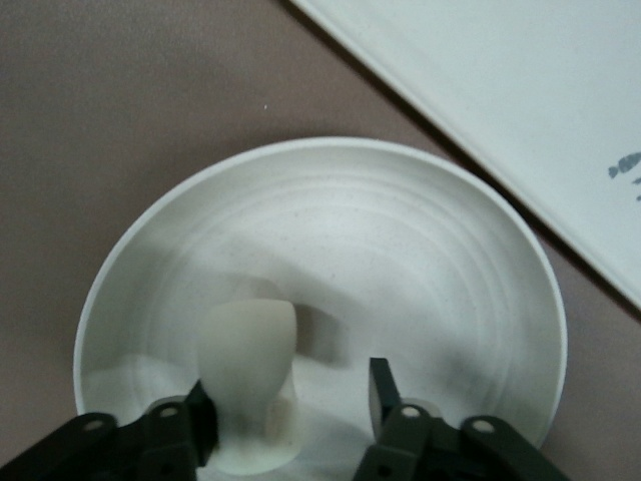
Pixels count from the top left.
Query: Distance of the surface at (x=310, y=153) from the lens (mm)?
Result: 141 millimetres
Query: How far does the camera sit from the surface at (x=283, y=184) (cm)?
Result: 15.1 centimetres
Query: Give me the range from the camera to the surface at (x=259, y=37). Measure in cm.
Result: 14.4 centimetres
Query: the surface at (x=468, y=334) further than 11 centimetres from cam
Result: yes
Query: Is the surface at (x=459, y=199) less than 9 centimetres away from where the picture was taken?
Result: no
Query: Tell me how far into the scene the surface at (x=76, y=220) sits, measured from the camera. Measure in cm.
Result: 15.3 centimetres
